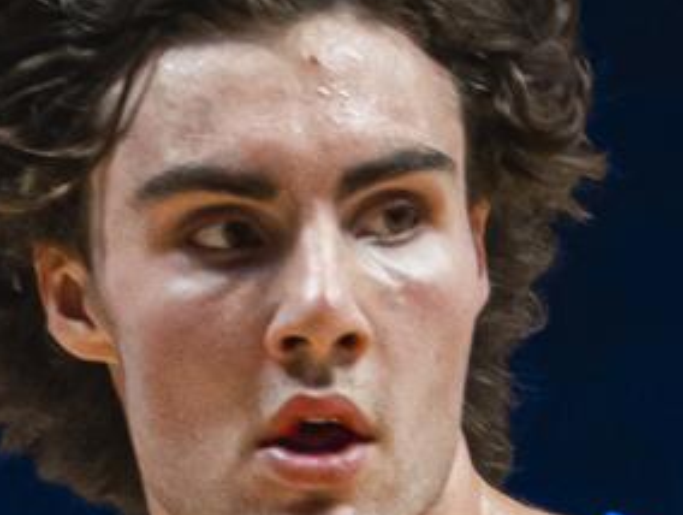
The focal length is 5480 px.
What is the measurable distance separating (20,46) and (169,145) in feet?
2.23

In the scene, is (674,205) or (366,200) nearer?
(366,200)

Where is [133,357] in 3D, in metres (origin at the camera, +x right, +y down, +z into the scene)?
(-0.24, 0.12, 6.32)

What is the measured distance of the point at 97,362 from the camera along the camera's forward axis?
7554mm

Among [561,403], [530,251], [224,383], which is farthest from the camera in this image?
[561,403]

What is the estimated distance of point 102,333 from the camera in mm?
6707

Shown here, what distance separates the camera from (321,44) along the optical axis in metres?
6.23

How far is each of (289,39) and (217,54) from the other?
0.09 metres

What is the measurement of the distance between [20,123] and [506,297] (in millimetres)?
981

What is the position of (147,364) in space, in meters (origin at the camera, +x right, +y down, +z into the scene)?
(-0.22, 0.12, 6.23)

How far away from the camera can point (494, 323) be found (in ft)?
24.8

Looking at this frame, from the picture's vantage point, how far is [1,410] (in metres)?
7.83

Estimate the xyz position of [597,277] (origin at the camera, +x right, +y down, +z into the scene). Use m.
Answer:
(0.98, 0.08, 20.97)

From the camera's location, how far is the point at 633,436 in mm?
20143

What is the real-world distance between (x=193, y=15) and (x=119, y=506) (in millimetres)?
1533

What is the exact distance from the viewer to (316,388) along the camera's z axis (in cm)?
589

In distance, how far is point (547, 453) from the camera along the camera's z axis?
20059mm

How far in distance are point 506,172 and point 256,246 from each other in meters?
1.08

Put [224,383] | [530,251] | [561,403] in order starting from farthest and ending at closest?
[561,403]
[530,251]
[224,383]

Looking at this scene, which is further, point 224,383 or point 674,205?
point 674,205

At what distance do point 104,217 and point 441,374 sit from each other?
1.85 ft

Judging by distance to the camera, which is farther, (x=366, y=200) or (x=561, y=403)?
(x=561, y=403)

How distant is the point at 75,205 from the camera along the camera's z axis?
22.0 ft
